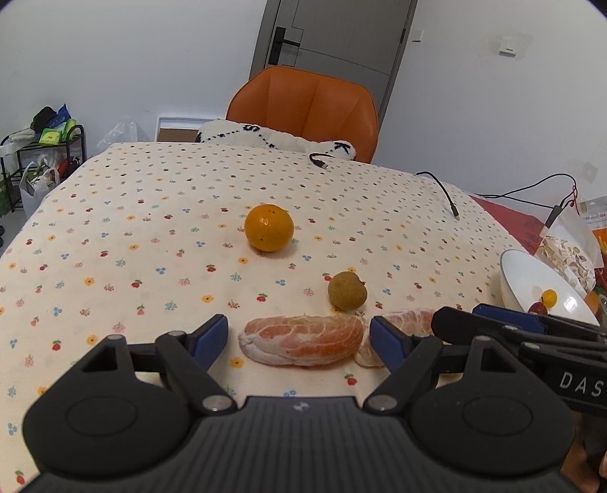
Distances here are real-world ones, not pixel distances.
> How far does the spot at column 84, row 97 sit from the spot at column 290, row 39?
roughly 49.2 inches
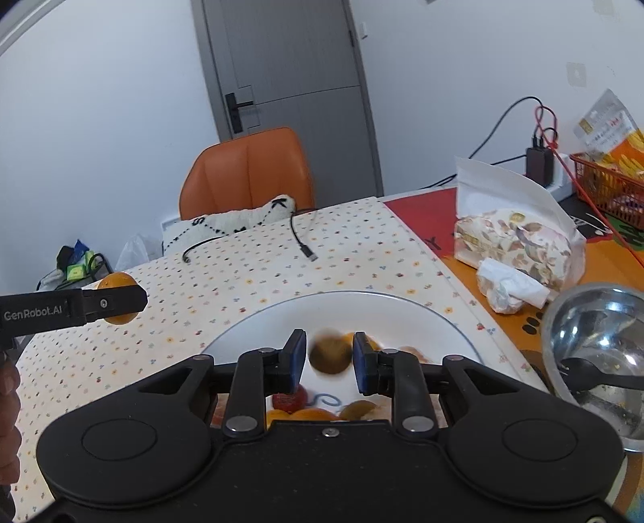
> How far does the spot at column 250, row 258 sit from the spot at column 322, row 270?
roughly 5.1 inches
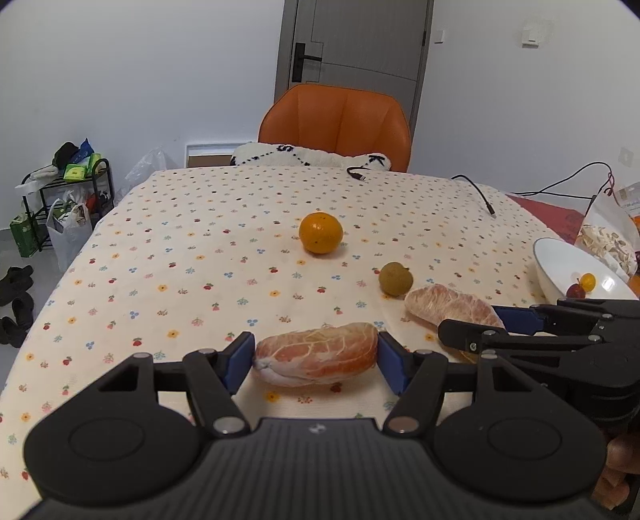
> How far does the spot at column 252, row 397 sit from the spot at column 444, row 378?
roughly 4.2 inches
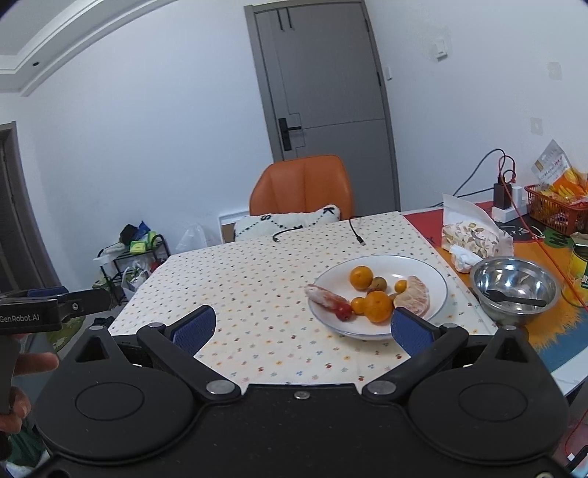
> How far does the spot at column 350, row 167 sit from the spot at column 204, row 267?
roughly 59.3 inches
